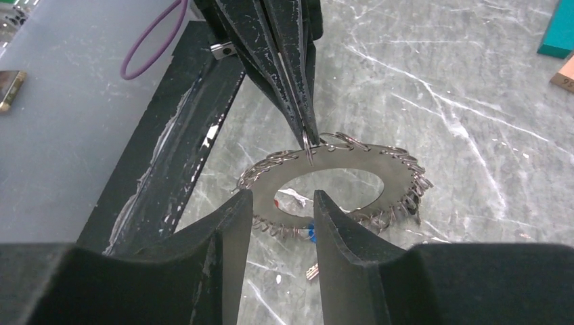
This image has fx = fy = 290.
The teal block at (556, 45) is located 334 millimetres from the end effector's fingertips.
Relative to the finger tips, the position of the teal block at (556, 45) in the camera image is higher.
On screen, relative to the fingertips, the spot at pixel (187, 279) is lower.
